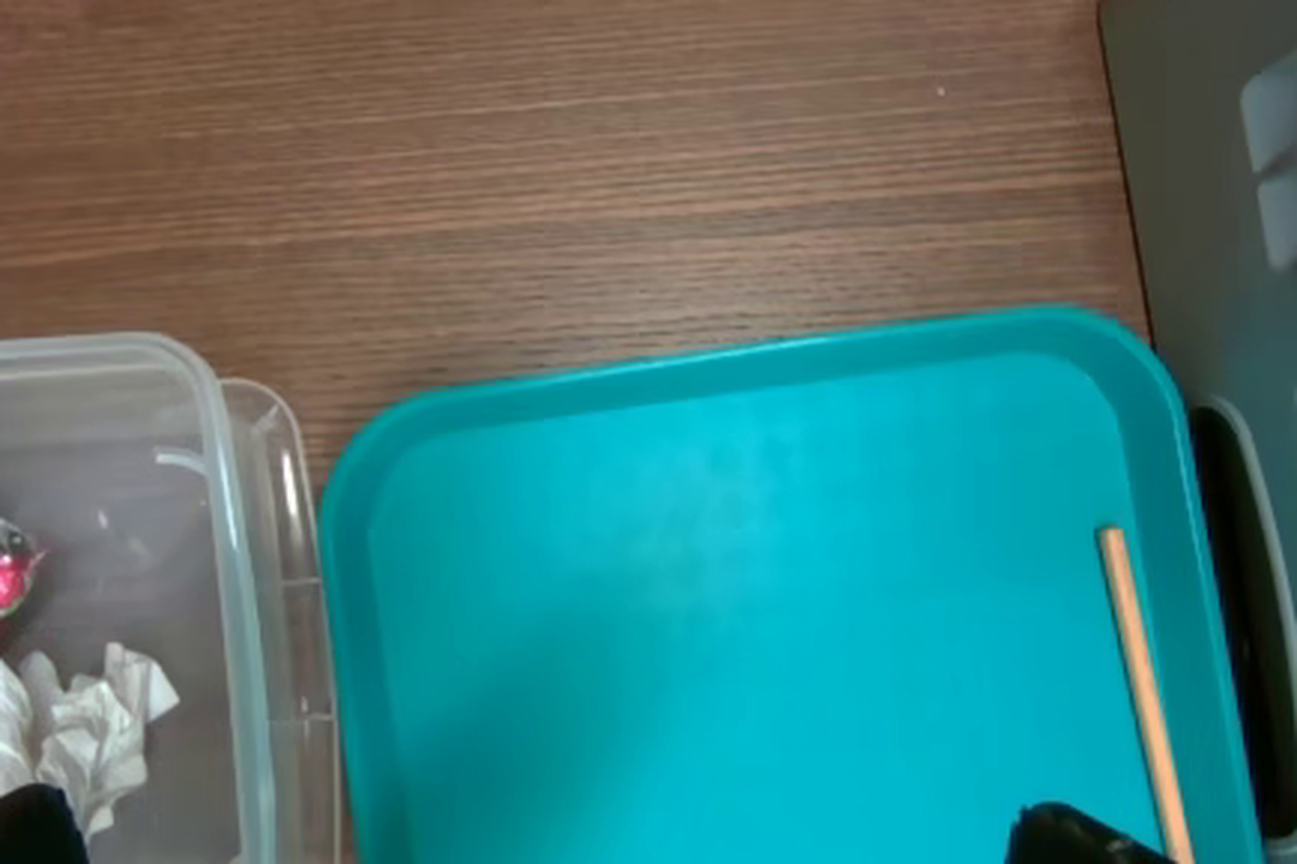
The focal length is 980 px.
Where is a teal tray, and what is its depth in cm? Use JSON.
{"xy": [733, 671], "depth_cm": 34.1}
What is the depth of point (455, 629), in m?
0.338
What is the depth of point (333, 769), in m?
0.331
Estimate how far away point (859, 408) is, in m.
0.347
